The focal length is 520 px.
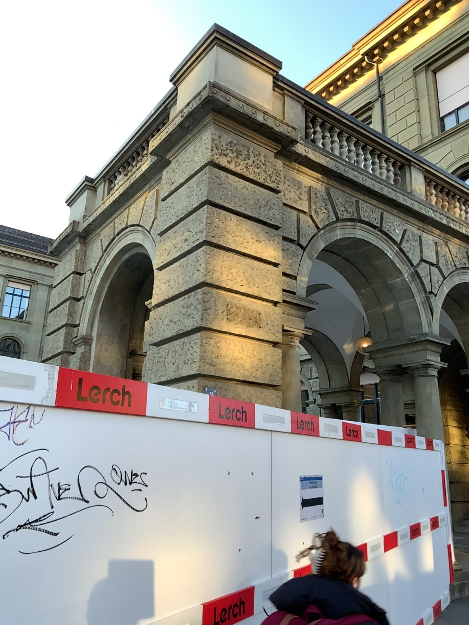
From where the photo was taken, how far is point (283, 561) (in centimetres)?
327

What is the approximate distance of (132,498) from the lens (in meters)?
2.20

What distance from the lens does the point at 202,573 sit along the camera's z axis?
257 cm

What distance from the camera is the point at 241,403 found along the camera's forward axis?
3.11 metres

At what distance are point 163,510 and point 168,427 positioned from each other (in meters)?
0.37

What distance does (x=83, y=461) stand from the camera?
2025mm

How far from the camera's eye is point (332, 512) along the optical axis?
4137mm

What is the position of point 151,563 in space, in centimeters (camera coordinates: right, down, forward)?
(-36, 112, 225)

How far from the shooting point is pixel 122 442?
2.22 metres

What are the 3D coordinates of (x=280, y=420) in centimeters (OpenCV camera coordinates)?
(32, 76, 347)

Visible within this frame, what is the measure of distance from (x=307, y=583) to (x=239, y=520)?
43.7 inches

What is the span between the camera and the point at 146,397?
7.81 feet

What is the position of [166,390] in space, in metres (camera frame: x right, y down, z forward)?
(-0.32, 0.40, 2.48)

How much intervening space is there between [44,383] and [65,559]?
2.10 feet

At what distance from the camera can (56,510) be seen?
6.18 ft
